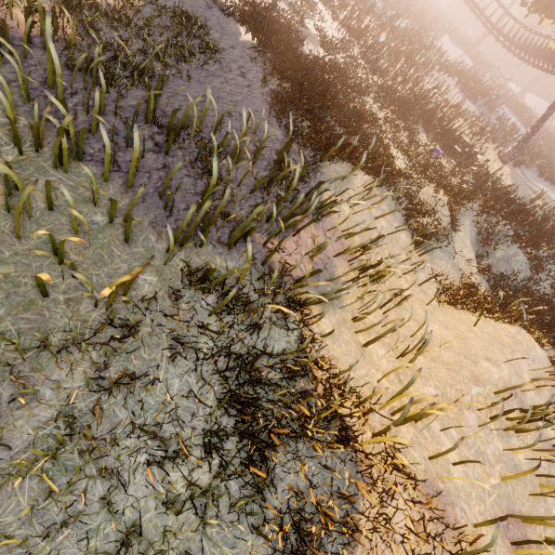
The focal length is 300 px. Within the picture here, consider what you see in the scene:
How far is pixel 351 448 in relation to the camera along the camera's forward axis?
14.9 feet

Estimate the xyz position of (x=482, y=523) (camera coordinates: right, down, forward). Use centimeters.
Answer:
(326, 392, 480)

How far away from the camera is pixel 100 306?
12.5 feet

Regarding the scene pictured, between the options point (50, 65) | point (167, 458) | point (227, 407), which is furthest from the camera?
point (50, 65)

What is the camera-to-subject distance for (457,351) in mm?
7745

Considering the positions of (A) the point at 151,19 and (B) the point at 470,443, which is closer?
(B) the point at 470,443

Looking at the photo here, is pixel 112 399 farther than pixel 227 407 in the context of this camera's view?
No

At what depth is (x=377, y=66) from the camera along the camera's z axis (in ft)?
53.4

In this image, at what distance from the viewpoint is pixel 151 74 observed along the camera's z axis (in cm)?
658

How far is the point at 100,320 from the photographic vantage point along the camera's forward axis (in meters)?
3.74

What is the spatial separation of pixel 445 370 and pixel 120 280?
24.1ft

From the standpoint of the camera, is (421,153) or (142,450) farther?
(421,153)

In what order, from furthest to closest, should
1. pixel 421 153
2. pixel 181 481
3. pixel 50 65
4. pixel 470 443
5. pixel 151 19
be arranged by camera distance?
pixel 421 153, pixel 151 19, pixel 470 443, pixel 50 65, pixel 181 481

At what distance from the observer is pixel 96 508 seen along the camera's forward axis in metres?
2.94

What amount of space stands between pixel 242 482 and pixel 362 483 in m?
1.73

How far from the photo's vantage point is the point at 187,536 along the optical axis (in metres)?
3.41

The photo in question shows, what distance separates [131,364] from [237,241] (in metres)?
2.61

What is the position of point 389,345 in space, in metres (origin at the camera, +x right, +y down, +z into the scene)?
(2.69, 1.62, 7.16)

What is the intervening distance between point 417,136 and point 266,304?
1488 cm

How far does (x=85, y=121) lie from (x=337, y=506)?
738 cm

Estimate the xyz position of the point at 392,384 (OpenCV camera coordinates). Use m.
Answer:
(2.41, 2.22, 6.23)

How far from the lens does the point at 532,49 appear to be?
2578 centimetres

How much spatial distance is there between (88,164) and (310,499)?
601 centimetres
